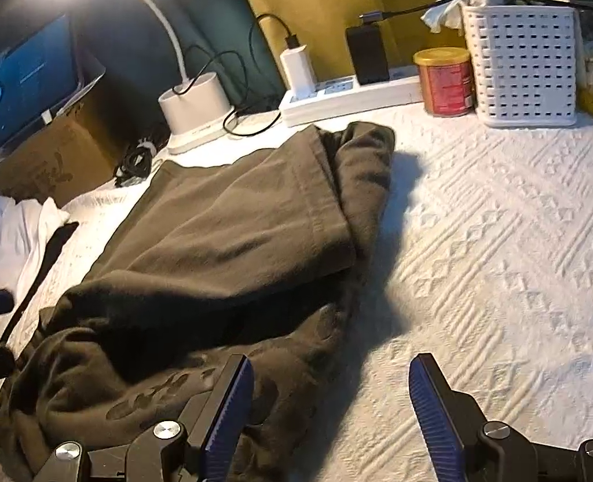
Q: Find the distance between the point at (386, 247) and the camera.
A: Looks like 0.217 meters.
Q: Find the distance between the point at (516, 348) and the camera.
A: Looks like 0.138 meters.
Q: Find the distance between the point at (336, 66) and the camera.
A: Looks like 0.405 meters.
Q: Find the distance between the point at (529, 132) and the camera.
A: Looks like 0.255 meters.
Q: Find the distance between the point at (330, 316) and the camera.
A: Looks like 0.171 meters.
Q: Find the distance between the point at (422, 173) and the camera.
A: Looks like 0.260 meters.
